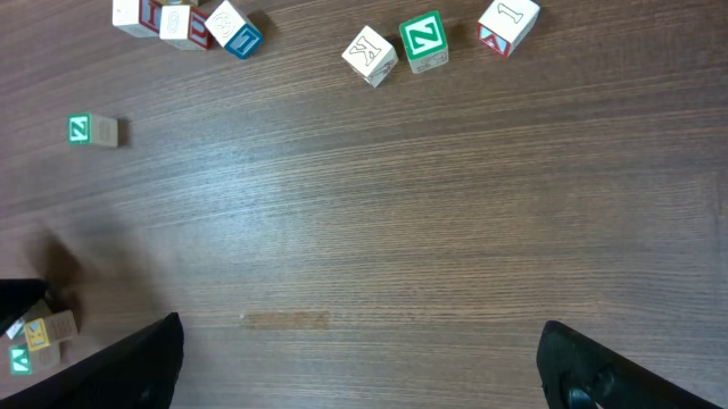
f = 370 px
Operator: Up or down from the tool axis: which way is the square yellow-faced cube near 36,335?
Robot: For pointing at the square yellow-faced cube near 36,335, the required vertical shift in gripper coordinates is down.
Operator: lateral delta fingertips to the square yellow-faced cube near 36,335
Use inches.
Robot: For the fingers to line up with the square yellow-faced cube near 36,335, the hand should shift 12.9 inches to the left.
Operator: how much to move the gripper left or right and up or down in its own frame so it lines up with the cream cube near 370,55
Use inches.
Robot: The sideways and vertical offset from the gripper's axis to the cream cube near 370,55 is 0.2 inches to the right and 2.3 inches up.
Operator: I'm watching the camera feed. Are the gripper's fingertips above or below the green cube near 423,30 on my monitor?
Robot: In the frame, the gripper's fingertips are below the green cube near 423,30.
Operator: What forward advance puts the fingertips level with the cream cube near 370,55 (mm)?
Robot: In the gripper's forward direction, the gap from the tips to the cream cube near 370,55 measures 230 millimetres.
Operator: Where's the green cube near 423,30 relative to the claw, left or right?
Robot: In this image, the green cube near 423,30 sits on the gripper's right.
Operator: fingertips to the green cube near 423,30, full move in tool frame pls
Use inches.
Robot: The TCP reaches the green cube near 423,30 after a tool-frame translation of 1.8 inches to the right, 3.0 inches up and 8.9 inches forward.
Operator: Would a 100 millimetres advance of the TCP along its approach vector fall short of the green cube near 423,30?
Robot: Yes
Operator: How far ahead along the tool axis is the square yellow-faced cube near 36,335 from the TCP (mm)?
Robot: Measured along the approach axis, the fingertips are short of the square yellow-faced cube near 36,335 by 207 millimetres.
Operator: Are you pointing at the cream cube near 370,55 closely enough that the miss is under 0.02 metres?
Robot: No
